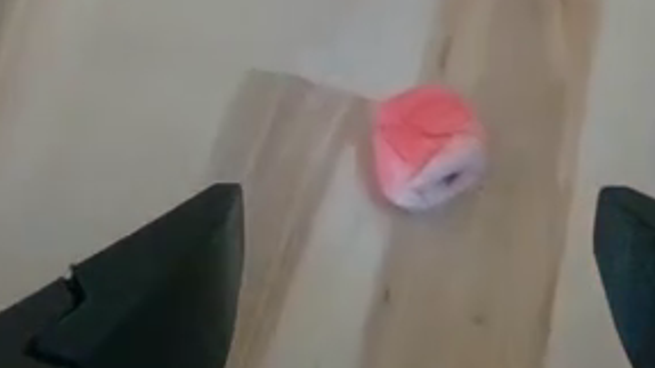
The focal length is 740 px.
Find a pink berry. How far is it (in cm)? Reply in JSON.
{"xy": [430, 147], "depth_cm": 15.8}
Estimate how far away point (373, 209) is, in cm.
17.5
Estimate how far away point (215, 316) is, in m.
0.091
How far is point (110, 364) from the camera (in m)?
0.062
